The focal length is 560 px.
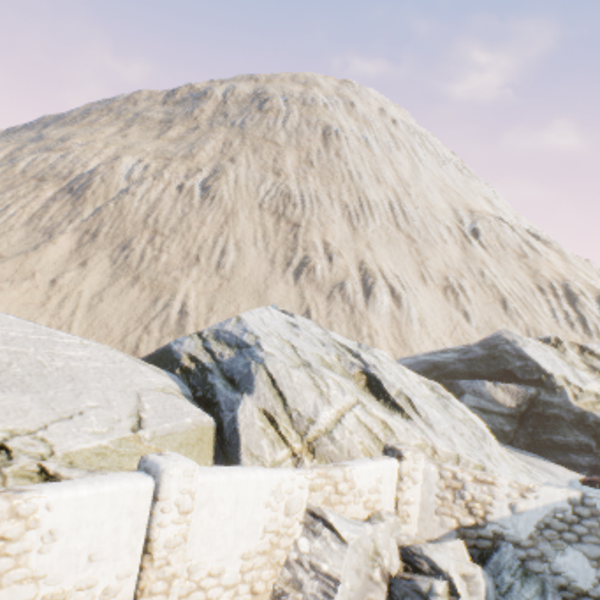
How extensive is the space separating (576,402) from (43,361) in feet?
72.6

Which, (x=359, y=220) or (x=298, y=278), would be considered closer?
(x=298, y=278)

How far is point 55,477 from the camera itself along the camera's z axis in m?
9.37

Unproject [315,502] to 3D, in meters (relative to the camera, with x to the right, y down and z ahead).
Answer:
(0.24, 3.64, 11.06)

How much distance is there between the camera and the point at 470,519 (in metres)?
13.4

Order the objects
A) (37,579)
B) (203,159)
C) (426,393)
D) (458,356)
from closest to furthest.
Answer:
(37,579) → (426,393) → (458,356) → (203,159)

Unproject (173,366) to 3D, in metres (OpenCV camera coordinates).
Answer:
(-3.56, 1.77, 15.85)

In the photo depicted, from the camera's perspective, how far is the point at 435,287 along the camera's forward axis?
2090 inches

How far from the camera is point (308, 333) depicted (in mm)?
19662

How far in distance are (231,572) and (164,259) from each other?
40429 mm

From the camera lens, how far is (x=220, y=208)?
5476 cm

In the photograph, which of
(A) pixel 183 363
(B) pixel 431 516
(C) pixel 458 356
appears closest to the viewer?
(B) pixel 431 516

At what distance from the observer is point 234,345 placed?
52.1 ft

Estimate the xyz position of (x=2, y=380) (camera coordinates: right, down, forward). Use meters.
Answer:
(-5.70, 1.50, 10.70)

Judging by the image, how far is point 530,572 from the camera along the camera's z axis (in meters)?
13.4

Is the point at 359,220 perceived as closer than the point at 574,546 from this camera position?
No

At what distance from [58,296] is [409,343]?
88.3 ft

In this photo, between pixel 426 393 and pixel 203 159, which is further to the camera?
pixel 203 159

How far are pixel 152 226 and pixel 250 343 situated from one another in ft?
128

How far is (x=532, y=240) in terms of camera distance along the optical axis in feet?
221

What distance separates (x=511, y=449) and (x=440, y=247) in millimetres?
36643

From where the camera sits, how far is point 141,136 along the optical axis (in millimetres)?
71737

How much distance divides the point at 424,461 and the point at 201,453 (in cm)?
500
